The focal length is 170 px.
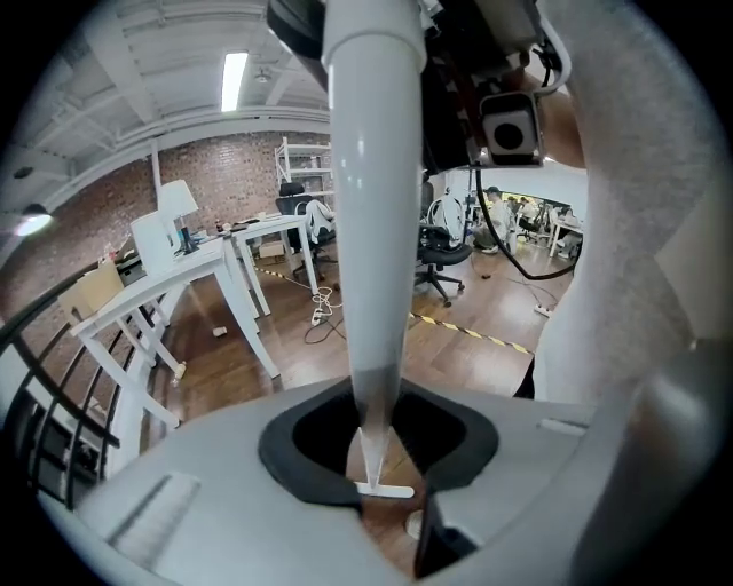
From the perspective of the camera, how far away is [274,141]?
2.491 m

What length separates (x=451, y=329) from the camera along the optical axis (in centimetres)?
123.4

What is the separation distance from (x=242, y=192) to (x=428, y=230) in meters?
3.361

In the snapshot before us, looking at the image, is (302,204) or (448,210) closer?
(448,210)

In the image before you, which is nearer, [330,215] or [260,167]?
[330,215]

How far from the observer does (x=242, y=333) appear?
4.127 ft

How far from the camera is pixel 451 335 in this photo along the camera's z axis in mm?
1176

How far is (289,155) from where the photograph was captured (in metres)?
2.699

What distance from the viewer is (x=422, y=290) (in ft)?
5.748

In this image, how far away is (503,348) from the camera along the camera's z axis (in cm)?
101.2

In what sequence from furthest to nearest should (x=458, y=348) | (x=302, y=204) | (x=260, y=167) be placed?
(x=260, y=167), (x=302, y=204), (x=458, y=348)

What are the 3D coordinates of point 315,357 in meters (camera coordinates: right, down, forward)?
(-0.359, 0.447, 1.067)

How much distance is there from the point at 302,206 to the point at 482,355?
234.7cm

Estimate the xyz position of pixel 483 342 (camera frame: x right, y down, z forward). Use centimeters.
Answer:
(80.9, 38.1, 108.4)

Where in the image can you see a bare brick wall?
(217, 159)

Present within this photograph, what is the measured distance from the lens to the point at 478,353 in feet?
3.331

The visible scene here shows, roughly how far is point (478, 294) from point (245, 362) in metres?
2.117

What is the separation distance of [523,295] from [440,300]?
101.9 centimetres
